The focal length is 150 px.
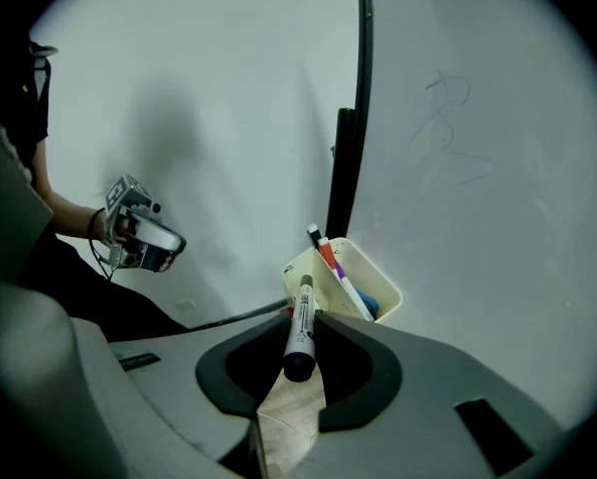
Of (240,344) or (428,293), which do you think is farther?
(428,293)

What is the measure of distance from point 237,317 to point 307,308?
106.0cm

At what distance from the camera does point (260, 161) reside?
512mm

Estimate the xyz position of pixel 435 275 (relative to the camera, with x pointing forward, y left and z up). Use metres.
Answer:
(0.101, -0.115, -0.032)

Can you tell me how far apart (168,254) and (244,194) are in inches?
15.77

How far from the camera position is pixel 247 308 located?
3.154 ft

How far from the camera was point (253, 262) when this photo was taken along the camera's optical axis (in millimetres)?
763

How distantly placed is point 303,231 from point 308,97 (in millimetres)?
589

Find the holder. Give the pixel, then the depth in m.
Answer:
(369,281), 0.185 m

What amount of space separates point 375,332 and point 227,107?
61.5 cm

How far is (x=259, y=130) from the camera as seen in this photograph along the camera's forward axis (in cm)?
44.7

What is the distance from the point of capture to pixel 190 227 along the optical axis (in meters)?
0.54

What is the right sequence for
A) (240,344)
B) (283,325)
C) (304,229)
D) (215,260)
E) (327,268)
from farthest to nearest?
(304,229)
(215,260)
(327,268)
(283,325)
(240,344)

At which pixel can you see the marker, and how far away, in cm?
(301, 341), 9.2 cm

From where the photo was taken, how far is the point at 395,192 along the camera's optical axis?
12.3 centimetres

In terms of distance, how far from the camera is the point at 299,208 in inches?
27.22

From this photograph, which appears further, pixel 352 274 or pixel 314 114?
pixel 314 114

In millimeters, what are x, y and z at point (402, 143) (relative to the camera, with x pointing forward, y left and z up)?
(100, -87, 81)

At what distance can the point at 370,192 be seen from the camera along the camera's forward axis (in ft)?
0.49
